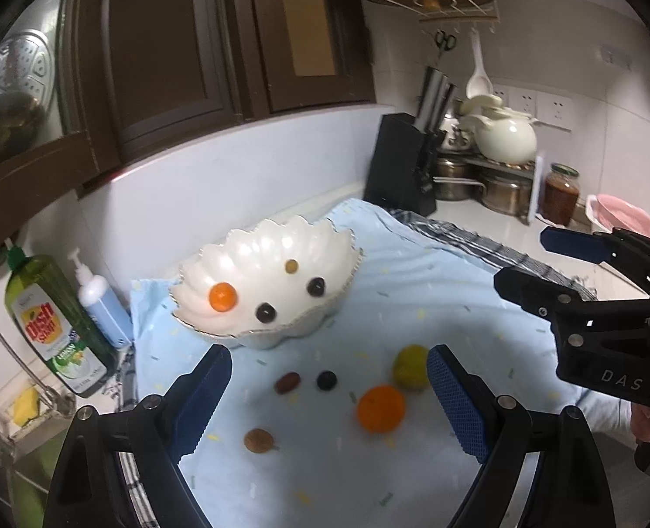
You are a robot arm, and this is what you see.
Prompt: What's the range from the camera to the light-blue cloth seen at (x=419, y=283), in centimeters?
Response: 38.5 cm

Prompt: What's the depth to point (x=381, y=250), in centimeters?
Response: 47.8 cm

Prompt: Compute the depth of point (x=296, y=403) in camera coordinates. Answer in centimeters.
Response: 25.5 cm

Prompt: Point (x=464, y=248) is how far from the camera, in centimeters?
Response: 44.8 cm

